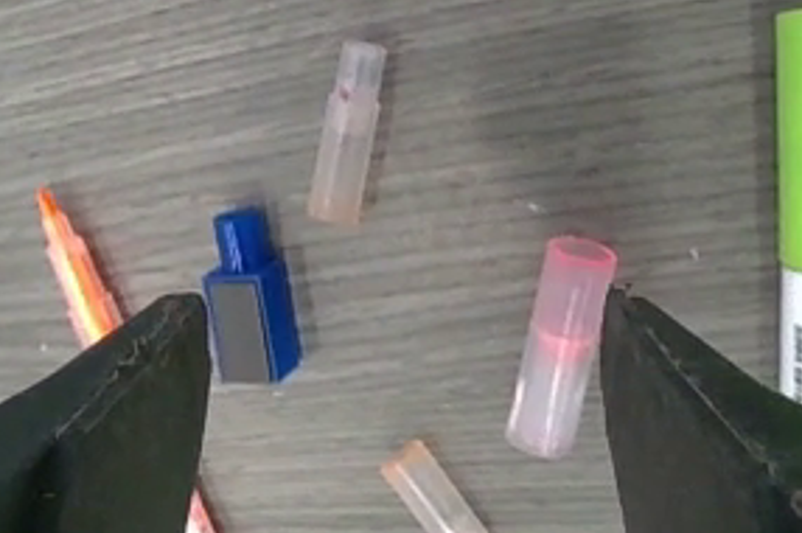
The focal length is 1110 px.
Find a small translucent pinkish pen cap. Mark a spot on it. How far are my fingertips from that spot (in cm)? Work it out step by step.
Where the fingertips would meet: pixel (395, 316), depth: about 14.9 cm
Small translucent pinkish pen cap: pixel (579, 267), depth: about 18.9 cm
Ahead = object depth - fingertip depth = 18.9 - 14.9 = 4.0 cm
Right of the fingertips: about 3.1 cm
Down from the fingertips: about -0.3 cm
Distance = sqrt(ahead^2 + right^2 + down^2) = sqrt(4.0^2 + 3.1^2 + (-0.3)^2) = 5.1 cm
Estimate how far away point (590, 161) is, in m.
0.194
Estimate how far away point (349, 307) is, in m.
0.217
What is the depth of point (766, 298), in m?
0.189
